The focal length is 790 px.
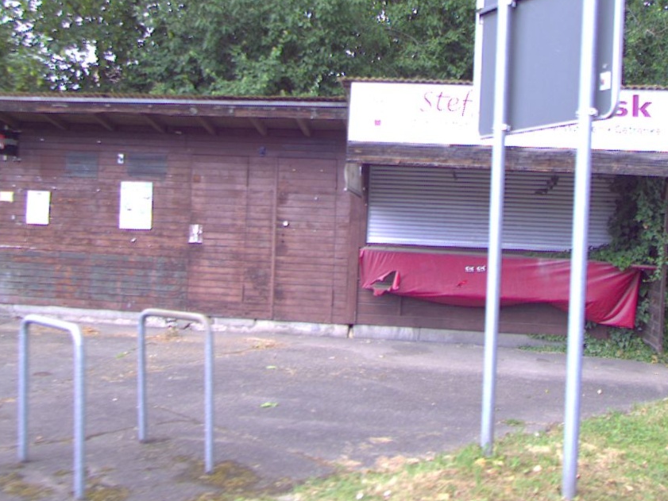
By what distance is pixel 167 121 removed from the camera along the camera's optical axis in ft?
33.4

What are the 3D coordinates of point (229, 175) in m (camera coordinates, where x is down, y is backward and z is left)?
(-0.94, -10.21, 1.35)

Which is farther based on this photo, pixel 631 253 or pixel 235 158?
pixel 235 158

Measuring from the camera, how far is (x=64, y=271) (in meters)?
10.5

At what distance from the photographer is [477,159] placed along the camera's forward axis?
814 cm

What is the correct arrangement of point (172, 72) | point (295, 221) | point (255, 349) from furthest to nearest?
1. point (172, 72)
2. point (295, 221)
3. point (255, 349)

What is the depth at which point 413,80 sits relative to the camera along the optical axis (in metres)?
8.28

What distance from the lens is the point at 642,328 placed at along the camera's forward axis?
31.2 ft

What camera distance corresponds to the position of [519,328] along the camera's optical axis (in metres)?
9.71

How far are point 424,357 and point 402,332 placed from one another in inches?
46.7

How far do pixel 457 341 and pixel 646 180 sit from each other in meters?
2.92

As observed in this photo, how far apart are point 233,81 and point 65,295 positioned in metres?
3.56

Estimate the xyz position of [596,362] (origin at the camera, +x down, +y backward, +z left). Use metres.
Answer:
(1.21, -8.86, -2.93)

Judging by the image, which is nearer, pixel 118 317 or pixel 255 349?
pixel 255 349

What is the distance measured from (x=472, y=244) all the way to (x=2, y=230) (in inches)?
246

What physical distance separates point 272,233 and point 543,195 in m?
3.42

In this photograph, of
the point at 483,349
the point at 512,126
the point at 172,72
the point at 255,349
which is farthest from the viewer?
the point at 172,72

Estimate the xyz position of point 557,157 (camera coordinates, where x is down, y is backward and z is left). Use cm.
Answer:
(-91, -802, -227)

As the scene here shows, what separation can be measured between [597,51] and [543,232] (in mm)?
5698

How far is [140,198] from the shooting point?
407 inches

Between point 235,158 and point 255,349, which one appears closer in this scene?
point 255,349

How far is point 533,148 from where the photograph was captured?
8043 mm

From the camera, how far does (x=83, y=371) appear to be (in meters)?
7.42
